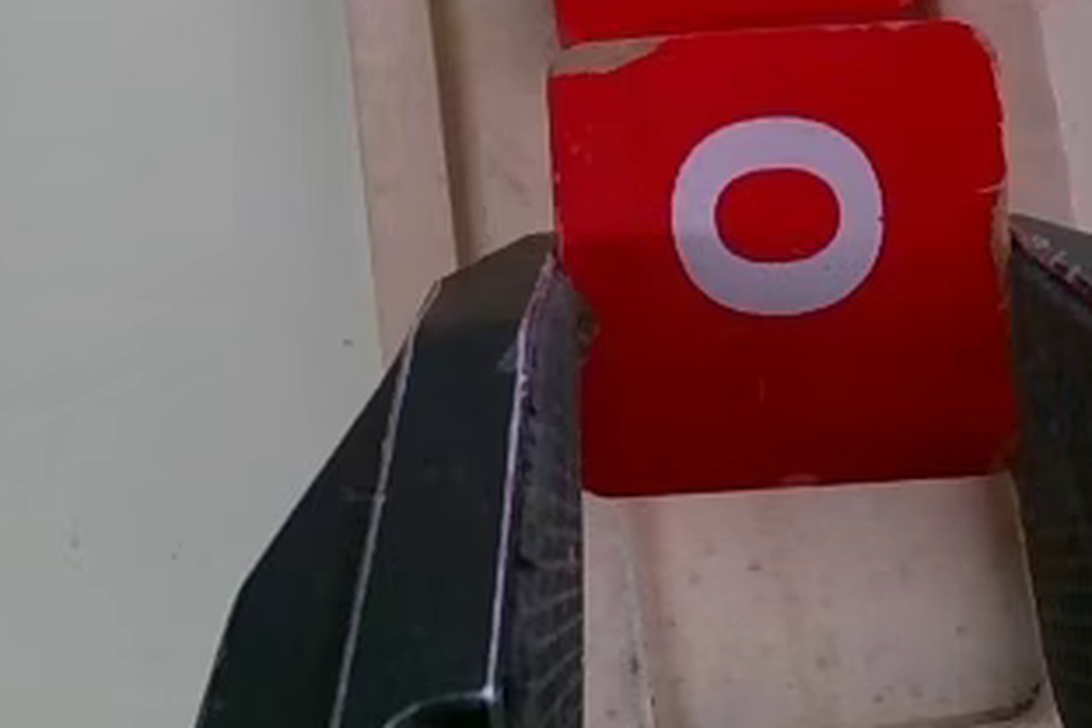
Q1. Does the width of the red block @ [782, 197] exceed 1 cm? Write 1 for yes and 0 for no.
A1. 1

